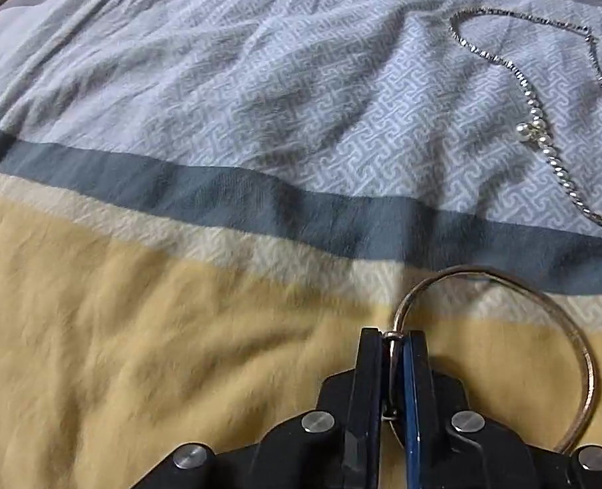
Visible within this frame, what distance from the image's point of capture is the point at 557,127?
144mm

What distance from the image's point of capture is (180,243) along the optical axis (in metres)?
0.147

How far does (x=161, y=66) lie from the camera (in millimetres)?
202

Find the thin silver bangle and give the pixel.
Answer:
(555, 315)

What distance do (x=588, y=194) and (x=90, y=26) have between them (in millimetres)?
332

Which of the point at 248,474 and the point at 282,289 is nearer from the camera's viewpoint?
the point at 248,474

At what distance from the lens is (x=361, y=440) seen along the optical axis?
7.4 centimetres

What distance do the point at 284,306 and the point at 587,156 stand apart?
13.4cm

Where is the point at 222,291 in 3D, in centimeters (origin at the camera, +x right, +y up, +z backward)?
(-2.7, -1.6, -13.6)

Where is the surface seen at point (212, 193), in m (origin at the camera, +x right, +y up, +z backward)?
(-0.034, 0.019, -0.154)

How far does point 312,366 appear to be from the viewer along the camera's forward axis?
119mm

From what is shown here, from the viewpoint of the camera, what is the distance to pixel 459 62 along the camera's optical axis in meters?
0.170

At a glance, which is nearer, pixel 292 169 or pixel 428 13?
pixel 292 169

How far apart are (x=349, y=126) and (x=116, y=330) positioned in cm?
11.9

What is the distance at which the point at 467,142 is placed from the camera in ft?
0.481

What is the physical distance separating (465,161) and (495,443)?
0.355 ft

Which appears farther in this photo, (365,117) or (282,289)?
(365,117)

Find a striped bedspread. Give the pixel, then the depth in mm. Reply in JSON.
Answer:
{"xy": [116, 381], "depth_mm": 128}

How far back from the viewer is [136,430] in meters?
0.119
